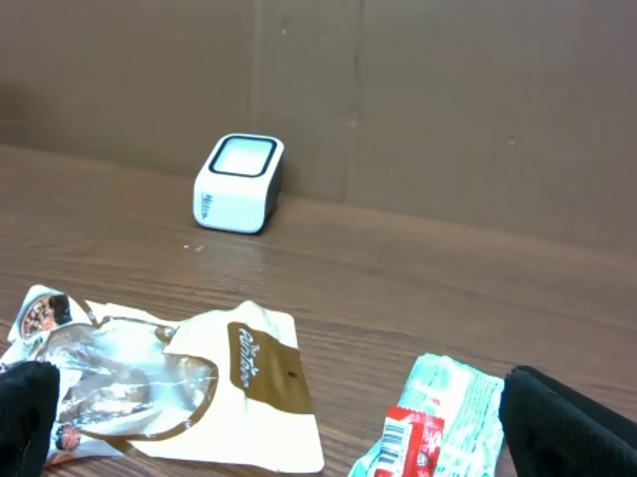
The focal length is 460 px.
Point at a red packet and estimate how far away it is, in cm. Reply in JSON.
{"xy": [414, 429], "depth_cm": 27.8}
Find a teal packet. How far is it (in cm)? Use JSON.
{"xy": [452, 392], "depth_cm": 30.4}
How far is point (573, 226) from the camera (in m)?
0.564
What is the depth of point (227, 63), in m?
0.655
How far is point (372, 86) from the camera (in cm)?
59.1
